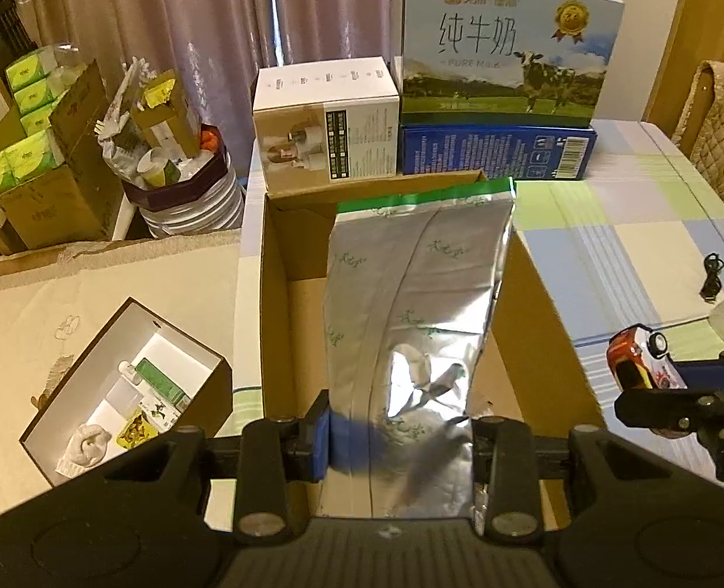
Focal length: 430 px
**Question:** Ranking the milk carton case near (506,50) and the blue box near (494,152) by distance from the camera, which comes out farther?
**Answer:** the blue box

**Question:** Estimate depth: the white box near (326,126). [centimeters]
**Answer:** 51.5 cm

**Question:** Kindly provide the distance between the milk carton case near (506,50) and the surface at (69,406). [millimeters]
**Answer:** 863 mm

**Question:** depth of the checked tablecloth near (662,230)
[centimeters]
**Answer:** 52.8 cm

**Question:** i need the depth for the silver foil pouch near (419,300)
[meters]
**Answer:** 0.119 m

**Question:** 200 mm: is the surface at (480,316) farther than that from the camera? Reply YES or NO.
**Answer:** NO

